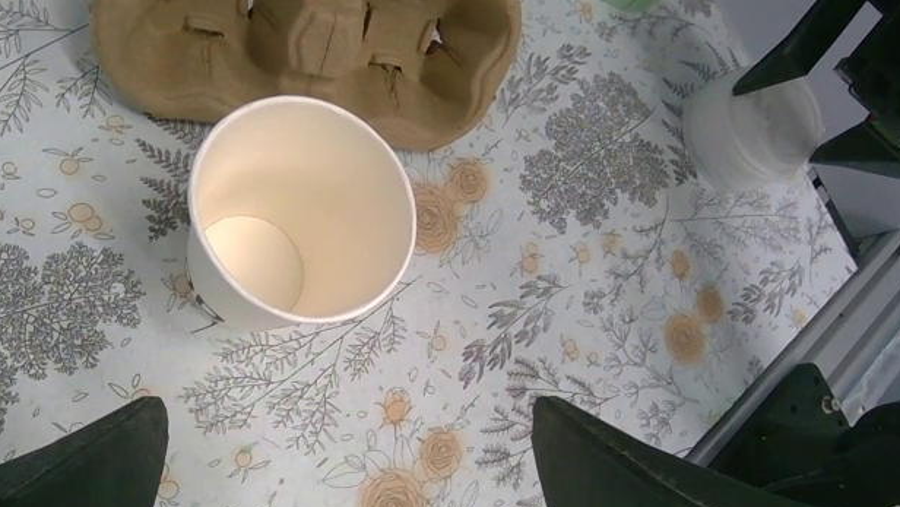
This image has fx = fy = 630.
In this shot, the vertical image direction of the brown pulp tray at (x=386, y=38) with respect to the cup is up.
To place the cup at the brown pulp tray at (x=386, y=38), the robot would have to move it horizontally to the left in the image.
